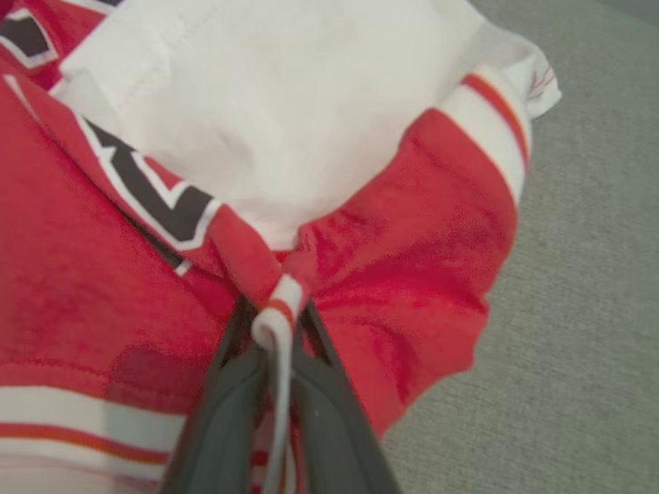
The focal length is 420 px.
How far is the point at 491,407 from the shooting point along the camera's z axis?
16.5cm

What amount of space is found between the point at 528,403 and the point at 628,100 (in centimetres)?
19.0

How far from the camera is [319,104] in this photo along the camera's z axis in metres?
0.155

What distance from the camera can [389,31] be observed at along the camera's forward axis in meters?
0.168

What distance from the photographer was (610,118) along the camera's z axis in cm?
24.3

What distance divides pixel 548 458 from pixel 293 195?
0.138 m

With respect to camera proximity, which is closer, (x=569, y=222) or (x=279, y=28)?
(x=279, y=28)

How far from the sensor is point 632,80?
0.864 ft

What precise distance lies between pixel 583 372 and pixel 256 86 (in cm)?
17.1

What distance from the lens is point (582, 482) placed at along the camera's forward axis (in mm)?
163

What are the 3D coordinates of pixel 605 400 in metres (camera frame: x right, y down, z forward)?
(0.112, 0.062, 0.177)

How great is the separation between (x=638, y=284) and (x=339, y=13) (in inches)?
6.96

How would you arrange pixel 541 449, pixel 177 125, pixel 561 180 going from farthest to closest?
pixel 561 180
pixel 541 449
pixel 177 125

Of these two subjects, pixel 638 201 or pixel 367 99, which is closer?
pixel 367 99

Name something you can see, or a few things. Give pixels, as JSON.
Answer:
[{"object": "garment", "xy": [35, 269]}]

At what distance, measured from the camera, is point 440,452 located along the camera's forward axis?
0.154 metres

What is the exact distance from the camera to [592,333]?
0.187m

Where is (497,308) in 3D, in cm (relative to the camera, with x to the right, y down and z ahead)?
(6.8, 2.5, 17.9)
